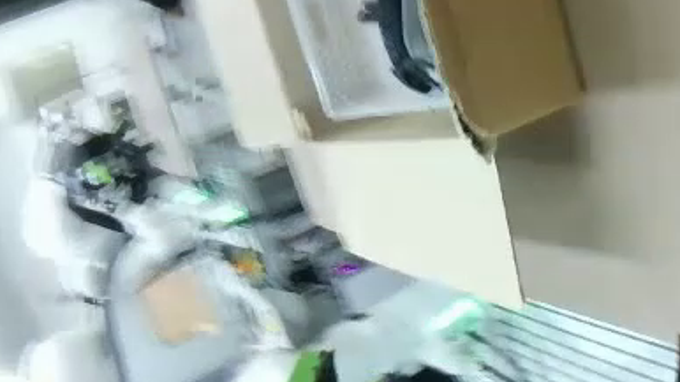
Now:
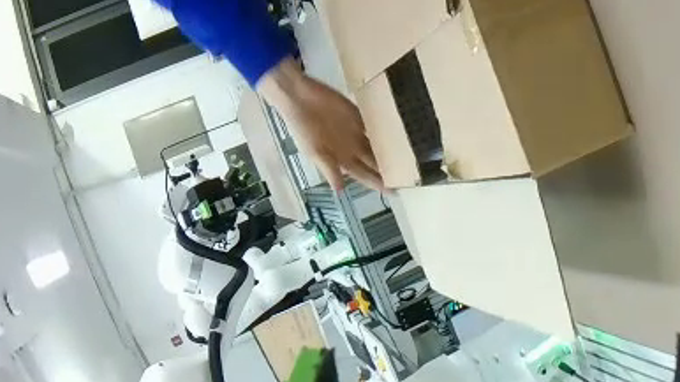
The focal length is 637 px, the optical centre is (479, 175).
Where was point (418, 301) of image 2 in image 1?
[312, 264]
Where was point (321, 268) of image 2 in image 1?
[211, 228]
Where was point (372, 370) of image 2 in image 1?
[260, 334]
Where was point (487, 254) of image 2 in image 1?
[418, 219]
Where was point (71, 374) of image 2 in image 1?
out of view
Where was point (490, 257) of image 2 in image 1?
[423, 223]
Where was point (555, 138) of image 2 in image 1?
[511, 101]
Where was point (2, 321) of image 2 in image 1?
out of view
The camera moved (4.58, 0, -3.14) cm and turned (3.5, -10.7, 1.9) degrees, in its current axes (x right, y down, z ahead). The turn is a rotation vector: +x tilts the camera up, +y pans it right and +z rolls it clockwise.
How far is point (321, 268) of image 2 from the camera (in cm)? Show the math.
In image 1: (211, 228)
Lens distortion: too large to triangulate
Estimated depth ≈ 241.8 cm
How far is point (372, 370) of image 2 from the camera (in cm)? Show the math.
In image 1: (260, 334)
Lens distortion: too large to triangulate
Estimated depth ≈ 265.2 cm
